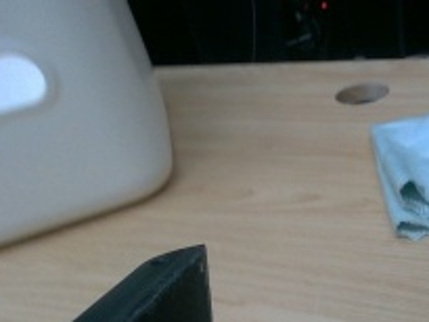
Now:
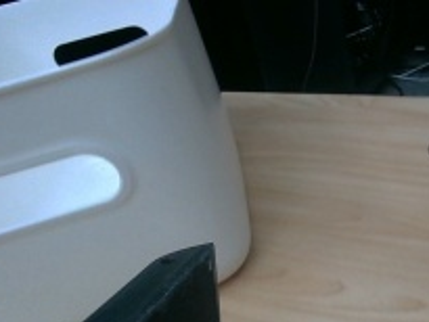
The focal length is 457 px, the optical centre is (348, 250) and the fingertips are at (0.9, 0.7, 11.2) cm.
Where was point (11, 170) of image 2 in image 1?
out of view
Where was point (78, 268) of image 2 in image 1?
[6, 172]
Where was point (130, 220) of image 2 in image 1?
[53, 123]
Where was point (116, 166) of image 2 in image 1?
[40, 69]
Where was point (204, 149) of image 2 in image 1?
[122, 65]
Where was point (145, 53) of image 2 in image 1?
out of view
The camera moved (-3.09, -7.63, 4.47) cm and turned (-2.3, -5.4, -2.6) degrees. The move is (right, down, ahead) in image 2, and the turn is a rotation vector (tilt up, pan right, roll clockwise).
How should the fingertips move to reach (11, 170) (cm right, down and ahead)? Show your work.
Match in image 1: out of view, so can't triangulate
Depth by eye: about 20.0 cm
Right of the camera: about -14.9 cm
Down from the camera: about -3.5 cm
Offset = (right, down, depth) - fingertips = (-14.9, -3.5, 20.0) - (0.9, 0.7, 11.2) = (-15.8, -4.2, 8.8) cm
Between the fingers? no
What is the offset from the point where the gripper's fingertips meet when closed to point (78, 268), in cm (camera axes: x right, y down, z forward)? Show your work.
Match in image 1: (6, 172)
Lens distortion: small
Without the rotation = (6, 172) rotated by (2.3, 5.4, 2.6) degrees = (71, 145)
Disparity in y = 145 - 268 = -123 px
Pixels from centre = 145 - 250 = -105 px
Depth = (focal length * move down - pixels from centre * move ahead) / disparity = (457 * (-7.63) - (-105) * 4.47) / (-123) = (-3486.91 - (-469.35)) / (-123) = -3017.56 / (-123) = 24.5 cm
Right of the camera: about -14.6 cm
Down from the camera: about 1.0 cm
Offset = (right, down, depth) - fingertips = (-14.6, 1.0, 24.5) - (0.9, 0.7, 11.2) = (-15.5, 0.3, 13.3) cm
Between the fingers? no
